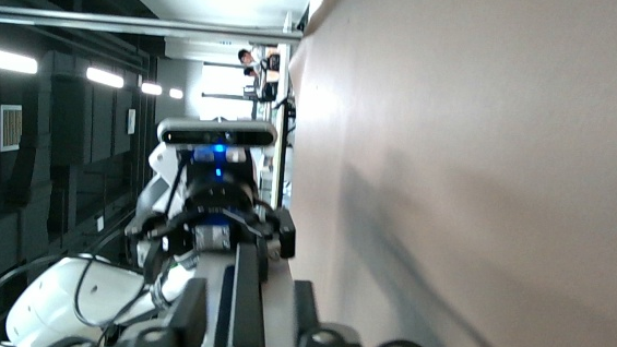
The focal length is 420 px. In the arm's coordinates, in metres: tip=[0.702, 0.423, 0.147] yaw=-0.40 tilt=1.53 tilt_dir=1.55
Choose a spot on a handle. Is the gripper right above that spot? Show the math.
Handle: at (248, 301)
Going straight down, the gripper lands at: (589, 320)
Error right in the picture ~ -0.008 m
Error up in the picture ~ 0.008 m
Picture right, in the arm's axes = (cos(yaw), sin(yaw)) = (cos(-0.40), sin(-0.40)) = (0.921, -0.389)
Picture up, in the arm's axes = (-sin(yaw), cos(yaw)) = (0.389, 0.921)
Move = error right * picture right + error up * picture up = -0.008 * (0.921, -0.389) + 0.008 * (0.389, 0.921) = (-0.004, 0.010) m
Goal = tip + move = (0.702, 0.423) + (-0.004, 0.010) = (0.698, 0.433) m
Distance to move = sqrt((-0.004)**2 + 0.010**2) = 0.011 m
Lined up (within 0.02 m)? 0.011 < 0.02, so yes
